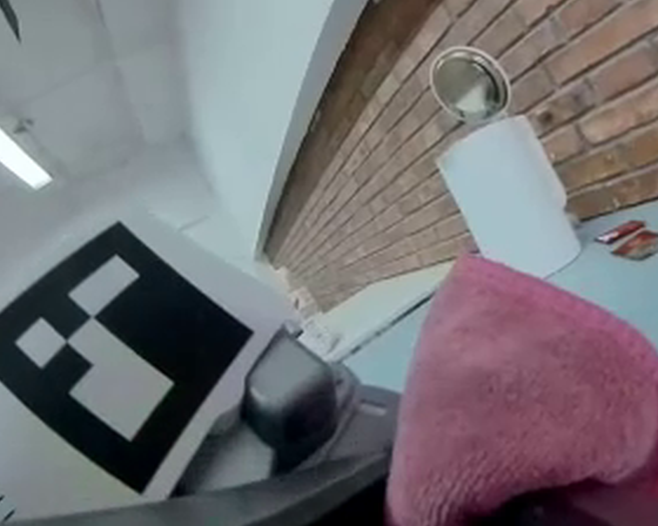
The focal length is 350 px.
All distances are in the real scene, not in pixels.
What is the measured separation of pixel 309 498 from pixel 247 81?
1586mm

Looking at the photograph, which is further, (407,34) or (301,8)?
(301,8)

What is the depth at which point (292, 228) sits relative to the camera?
241.0 cm

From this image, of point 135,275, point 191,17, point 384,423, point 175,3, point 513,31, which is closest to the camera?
point 135,275

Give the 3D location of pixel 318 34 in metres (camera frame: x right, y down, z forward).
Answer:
(-0.050, -0.550, 0.803)

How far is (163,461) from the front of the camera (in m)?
0.073

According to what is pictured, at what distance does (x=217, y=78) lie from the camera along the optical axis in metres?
1.828

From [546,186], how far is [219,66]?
176.8cm

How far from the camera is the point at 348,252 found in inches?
66.23

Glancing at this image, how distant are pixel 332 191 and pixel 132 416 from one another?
1.493 metres

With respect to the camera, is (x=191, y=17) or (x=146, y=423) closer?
(x=146, y=423)

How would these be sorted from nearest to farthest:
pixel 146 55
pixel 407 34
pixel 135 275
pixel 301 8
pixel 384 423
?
pixel 135 275, pixel 384 423, pixel 407 34, pixel 301 8, pixel 146 55

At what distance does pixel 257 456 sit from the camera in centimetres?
9.3

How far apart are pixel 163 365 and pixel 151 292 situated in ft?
0.064

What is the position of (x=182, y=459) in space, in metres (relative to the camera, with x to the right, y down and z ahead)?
(-0.035, 0.042, 0.075)

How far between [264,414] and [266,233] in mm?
2957

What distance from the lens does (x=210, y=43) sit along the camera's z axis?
1.664 meters

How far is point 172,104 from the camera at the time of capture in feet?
11.047

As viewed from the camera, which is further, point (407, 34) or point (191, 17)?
point (191, 17)

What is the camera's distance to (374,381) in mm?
438

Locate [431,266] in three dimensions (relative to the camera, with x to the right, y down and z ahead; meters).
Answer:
(0.314, 0.009, 1.074)

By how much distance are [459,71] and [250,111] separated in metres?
1.266

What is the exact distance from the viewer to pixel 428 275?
0.952 metres
